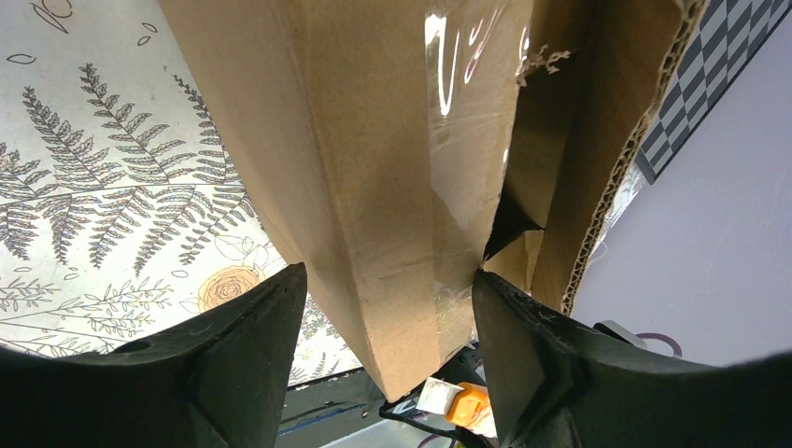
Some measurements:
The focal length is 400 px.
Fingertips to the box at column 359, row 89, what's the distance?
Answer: around 86 mm
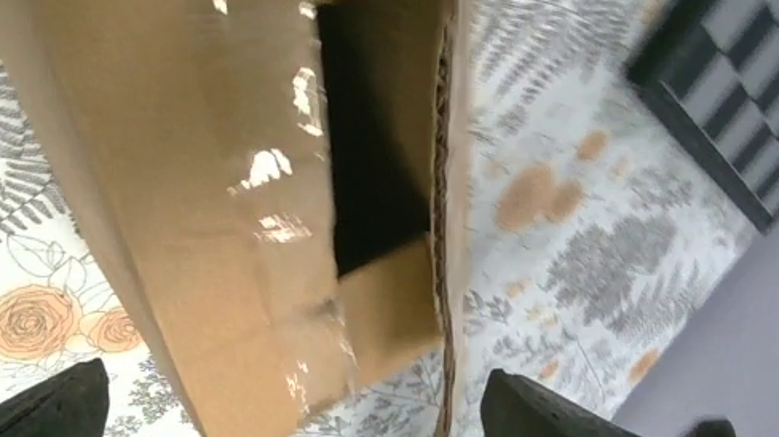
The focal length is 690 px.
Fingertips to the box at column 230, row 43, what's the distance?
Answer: around 71 mm
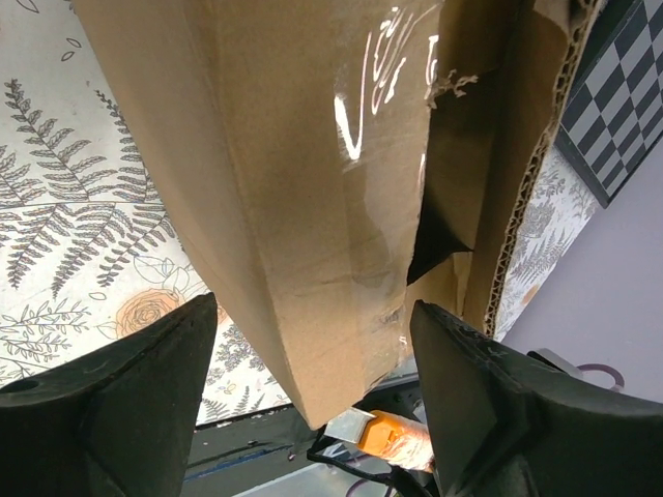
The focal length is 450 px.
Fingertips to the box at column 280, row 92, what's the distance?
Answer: around 83 mm
